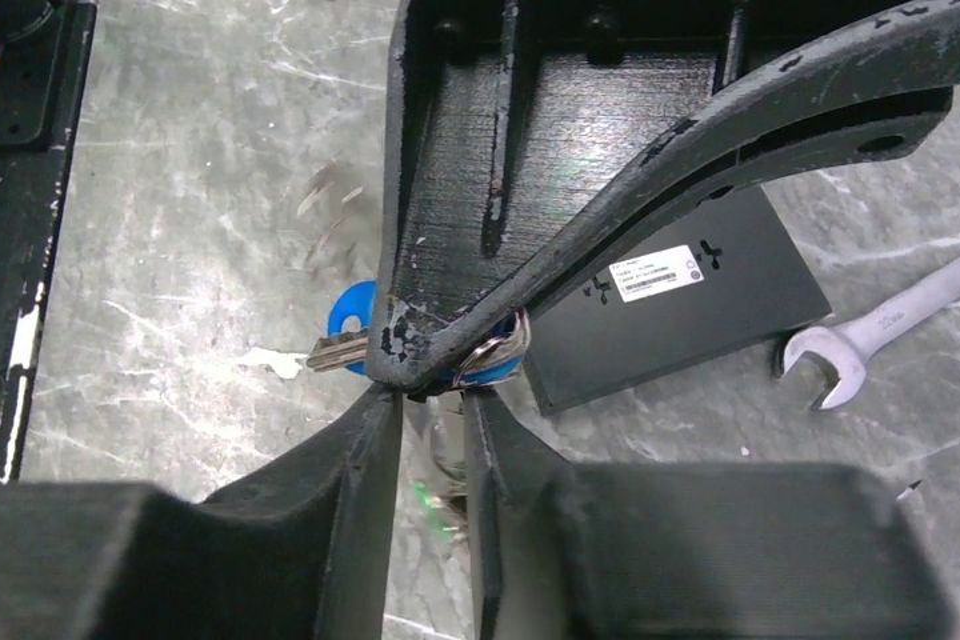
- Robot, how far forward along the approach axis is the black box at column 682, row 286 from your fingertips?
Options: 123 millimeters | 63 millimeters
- 123 millimeters
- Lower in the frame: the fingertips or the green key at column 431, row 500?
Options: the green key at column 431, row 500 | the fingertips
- the green key at column 431, row 500
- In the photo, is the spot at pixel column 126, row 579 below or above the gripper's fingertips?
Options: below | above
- below
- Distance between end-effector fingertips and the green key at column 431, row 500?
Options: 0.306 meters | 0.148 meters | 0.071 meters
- 0.148 meters
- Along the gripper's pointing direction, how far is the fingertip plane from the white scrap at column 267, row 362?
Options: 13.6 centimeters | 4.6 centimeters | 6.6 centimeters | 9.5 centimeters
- 9.5 centimeters
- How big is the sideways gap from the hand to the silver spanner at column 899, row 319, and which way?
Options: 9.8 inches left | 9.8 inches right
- 9.8 inches right
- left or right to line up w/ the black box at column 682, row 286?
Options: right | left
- right
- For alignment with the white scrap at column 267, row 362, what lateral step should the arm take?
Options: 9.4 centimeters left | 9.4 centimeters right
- 9.4 centimeters left
